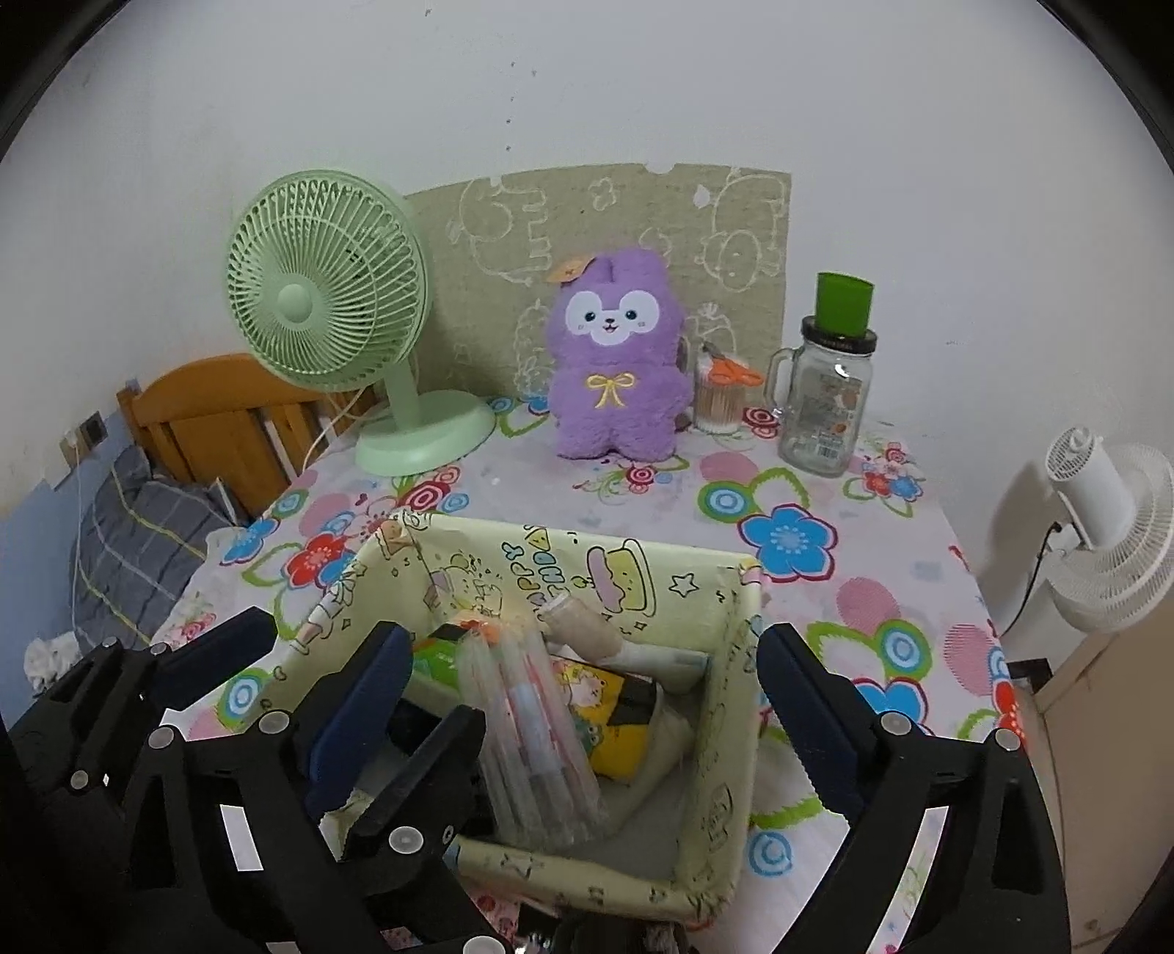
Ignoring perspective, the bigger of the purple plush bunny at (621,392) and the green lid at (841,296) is the purple plush bunny.
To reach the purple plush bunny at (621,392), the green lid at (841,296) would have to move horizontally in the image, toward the left.
